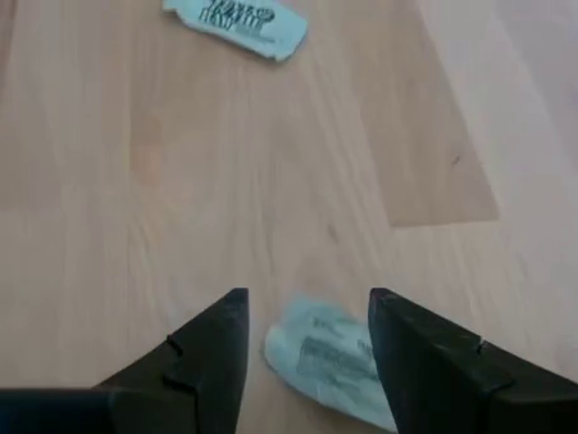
the crumpled sachet distance (gripper tips) - 1.3 in
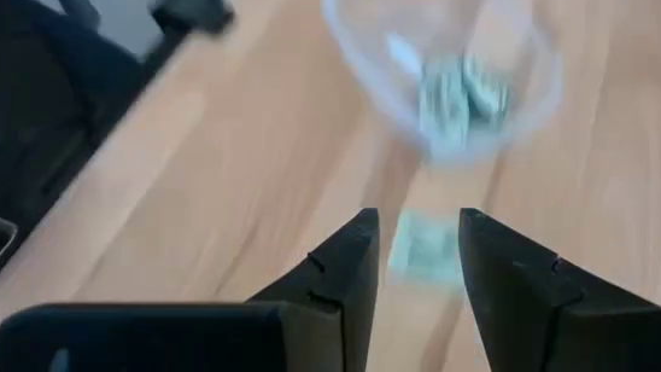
the sachet located at (x=422, y=254) distance (gripper tips) - 4.1 in
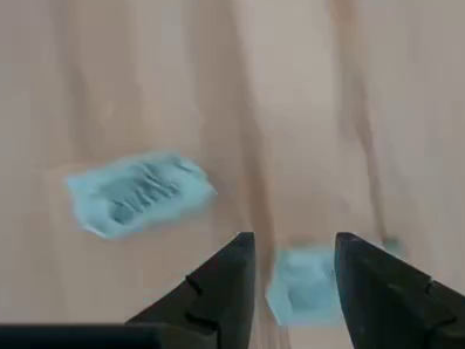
the thin paper sachet distance (gripper tips) - 2.2 in
